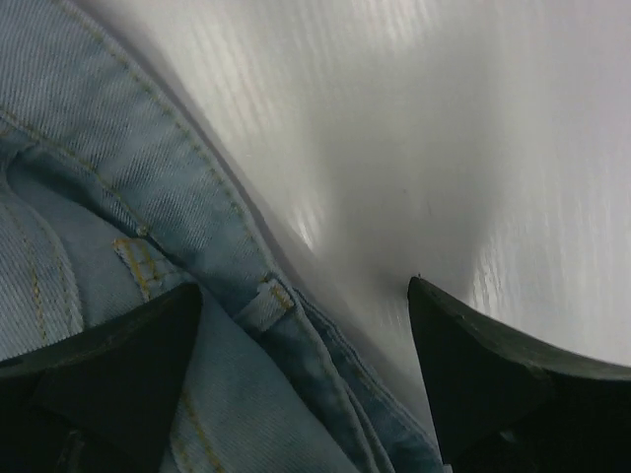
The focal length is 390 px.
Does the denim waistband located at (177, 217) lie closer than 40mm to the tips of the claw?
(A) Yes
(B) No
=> B
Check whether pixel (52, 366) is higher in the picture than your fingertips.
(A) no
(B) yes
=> A
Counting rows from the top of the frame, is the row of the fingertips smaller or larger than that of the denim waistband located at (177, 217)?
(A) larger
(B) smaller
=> A
